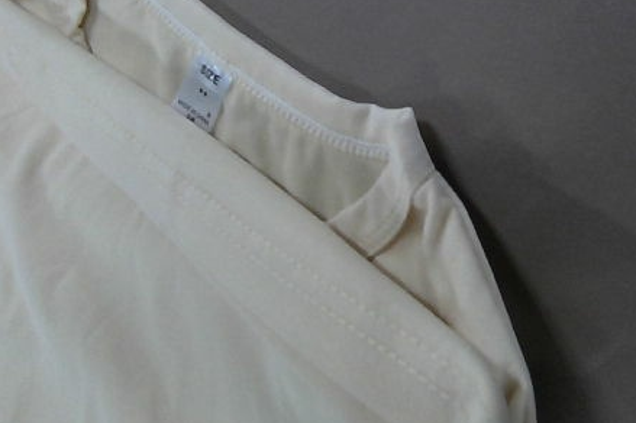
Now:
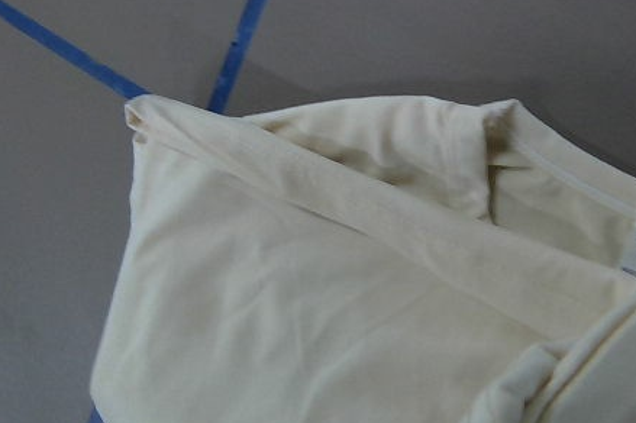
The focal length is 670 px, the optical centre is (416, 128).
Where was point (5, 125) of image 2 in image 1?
out of view
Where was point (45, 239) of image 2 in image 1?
out of view
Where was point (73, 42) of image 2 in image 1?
out of view
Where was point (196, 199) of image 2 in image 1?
out of view
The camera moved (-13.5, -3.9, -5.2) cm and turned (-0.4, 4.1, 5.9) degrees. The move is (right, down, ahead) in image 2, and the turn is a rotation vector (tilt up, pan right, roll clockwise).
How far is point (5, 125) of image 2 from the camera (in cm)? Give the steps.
In image 1: out of view, so can't triangulate
Depth by eye ≈ 40.7 cm
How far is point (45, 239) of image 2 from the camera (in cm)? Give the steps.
In image 1: out of view, so can't triangulate
Depth by eye ≈ 39.8 cm
